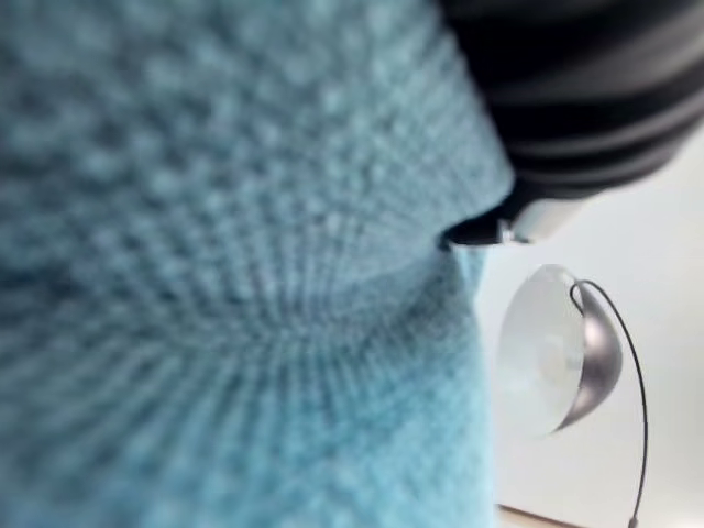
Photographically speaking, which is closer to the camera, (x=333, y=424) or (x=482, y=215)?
(x=333, y=424)

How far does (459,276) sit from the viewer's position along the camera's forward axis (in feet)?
0.303

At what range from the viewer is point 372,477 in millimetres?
61

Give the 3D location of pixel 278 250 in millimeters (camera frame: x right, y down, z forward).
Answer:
(-12, -4, 48)

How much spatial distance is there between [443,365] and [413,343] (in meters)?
0.011

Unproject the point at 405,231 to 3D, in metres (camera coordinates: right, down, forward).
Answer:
(0.009, -0.009, 0.069)

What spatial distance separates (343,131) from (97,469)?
47 millimetres

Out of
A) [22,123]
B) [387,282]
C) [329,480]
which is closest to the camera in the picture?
[22,123]

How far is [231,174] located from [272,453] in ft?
0.124

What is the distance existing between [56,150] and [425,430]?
7.8 cm

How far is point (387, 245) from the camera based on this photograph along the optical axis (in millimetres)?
68

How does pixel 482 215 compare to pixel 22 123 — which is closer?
pixel 22 123

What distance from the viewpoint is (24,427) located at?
0.107 ft

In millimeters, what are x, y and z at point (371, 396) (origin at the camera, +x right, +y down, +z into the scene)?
(2, 26, 71)

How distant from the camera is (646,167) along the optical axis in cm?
8.4

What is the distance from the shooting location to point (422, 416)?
0.077 m

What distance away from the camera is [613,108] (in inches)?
2.59

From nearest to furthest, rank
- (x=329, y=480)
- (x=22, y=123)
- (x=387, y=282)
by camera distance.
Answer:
(x=22, y=123) < (x=329, y=480) < (x=387, y=282)

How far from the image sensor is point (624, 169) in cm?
8.2

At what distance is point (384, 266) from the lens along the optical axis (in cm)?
7.2

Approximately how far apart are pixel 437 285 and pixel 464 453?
40 mm

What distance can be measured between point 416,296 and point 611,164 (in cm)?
5.6

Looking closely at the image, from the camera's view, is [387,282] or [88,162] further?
[387,282]
